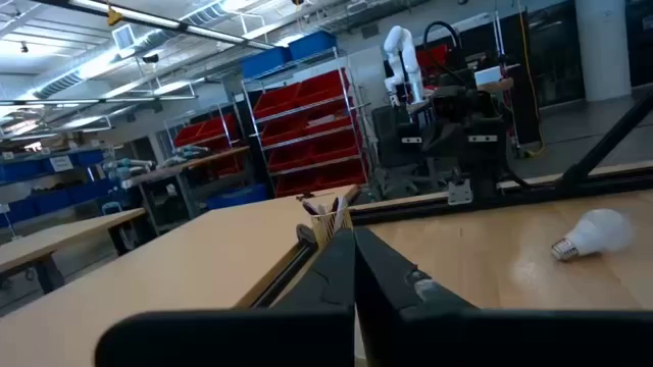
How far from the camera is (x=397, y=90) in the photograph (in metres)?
2.813

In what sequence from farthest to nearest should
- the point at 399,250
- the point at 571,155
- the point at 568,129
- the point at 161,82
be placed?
the point at 161,82
the point at 568,129
the point at 571,155
the point at 399,250

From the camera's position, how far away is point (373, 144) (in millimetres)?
3960

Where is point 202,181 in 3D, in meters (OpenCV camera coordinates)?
(-1.560, -0.056, 4.075)

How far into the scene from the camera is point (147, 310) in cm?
64.2

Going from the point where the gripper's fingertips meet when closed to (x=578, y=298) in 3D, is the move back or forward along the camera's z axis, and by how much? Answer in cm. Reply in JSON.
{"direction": "forward", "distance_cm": 26.5}

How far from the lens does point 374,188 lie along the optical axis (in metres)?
3.832

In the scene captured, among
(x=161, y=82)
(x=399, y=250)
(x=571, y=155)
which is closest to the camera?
(x=399, y=250)

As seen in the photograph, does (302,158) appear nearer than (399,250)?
No

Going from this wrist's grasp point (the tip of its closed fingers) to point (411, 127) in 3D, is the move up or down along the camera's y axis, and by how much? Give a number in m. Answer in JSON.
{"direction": "up", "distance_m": 0.129}

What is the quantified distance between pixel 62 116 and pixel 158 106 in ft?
5.094

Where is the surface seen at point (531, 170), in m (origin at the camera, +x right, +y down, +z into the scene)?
(2.042, -0.159, 3.311)

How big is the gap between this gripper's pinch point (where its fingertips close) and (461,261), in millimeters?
470

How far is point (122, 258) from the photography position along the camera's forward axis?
1100mm

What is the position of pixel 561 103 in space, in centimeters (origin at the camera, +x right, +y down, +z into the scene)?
(356.2, -127.2, 500.1)

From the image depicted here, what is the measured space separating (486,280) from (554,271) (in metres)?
0.086

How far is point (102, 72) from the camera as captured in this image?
5.286m

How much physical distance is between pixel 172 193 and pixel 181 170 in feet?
1.105

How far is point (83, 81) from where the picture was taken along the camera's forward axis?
16.889ft

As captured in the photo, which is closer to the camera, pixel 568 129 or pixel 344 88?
pixel 344 88

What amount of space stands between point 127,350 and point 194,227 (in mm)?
1360

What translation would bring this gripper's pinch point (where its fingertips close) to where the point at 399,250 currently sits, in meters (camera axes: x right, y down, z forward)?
(0.123, 0.101, 0.515)

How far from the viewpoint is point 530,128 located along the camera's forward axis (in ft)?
13.690

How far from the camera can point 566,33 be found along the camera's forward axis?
4.848 meters

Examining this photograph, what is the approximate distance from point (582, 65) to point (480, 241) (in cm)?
584.9

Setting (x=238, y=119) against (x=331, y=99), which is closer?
(x=331, y=99)

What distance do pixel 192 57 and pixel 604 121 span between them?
5.868 m
